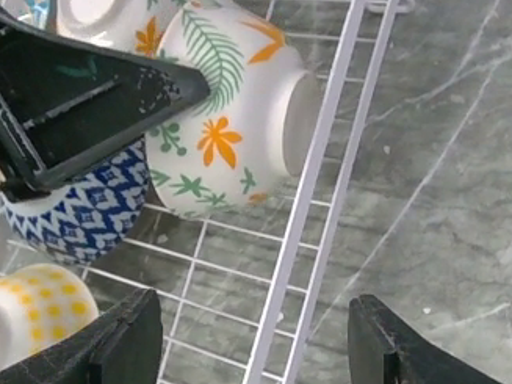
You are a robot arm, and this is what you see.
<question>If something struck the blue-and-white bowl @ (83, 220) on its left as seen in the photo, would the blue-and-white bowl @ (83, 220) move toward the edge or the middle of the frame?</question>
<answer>the middle</answer>
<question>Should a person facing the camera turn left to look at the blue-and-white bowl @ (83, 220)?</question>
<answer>no</answer>
